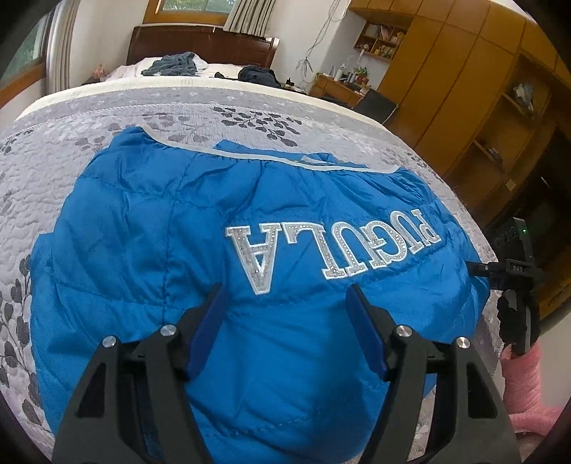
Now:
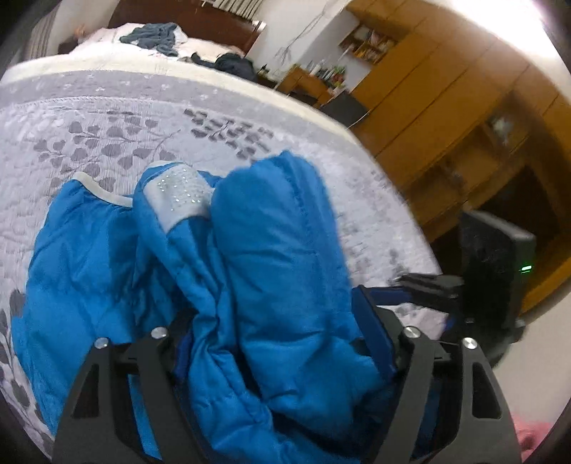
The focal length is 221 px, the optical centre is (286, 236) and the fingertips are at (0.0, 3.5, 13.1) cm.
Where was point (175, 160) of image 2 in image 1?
[209, 141]
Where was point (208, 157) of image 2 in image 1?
[240, 138]
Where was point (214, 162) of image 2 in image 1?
[246, 141]
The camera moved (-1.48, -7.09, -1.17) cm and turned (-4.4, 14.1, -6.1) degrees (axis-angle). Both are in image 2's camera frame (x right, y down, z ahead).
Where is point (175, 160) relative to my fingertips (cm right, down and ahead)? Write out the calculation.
Match in image 1: (209, 141)
Lens distortion: too large to triangulate
Depth by eye ≈ 24.7 cm
Right of the camera ≈ -14.3 cm
Down from the camera ≈ -9.8 cm
Offset = (right, down, depth) - fingertips = (-14.3, -9.8, 24.7) - (0.0, 3.5, 13.1) = (-14.3, -13.3, 11.6) cm
Would closing now pinch that exact spot? no
